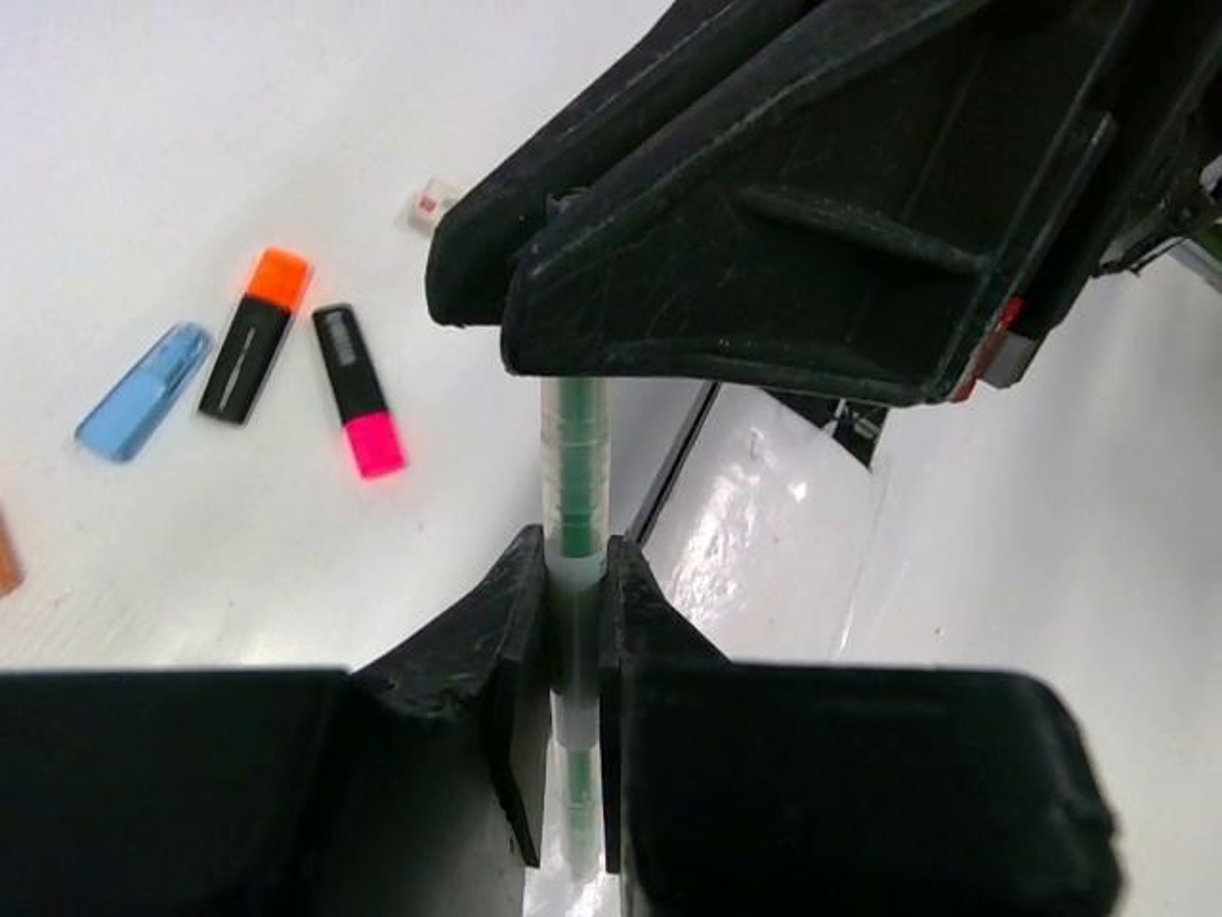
The distance between the camera and the orange-capped highlighter at 249,352 comes out to 16 inches.
Measured end to end, the pink-capped highlighter at 367,419 is approximately 4 inches.
From the viewpoint of this photo, the pink-capped highlighter at 367,419 is 17 inches away.
End to end, the orange-capped highlighter at 249,352 spans about 4 inches.
To grasp the pink-capped highlighter at 367,419, the gripper must open about 1 inch.
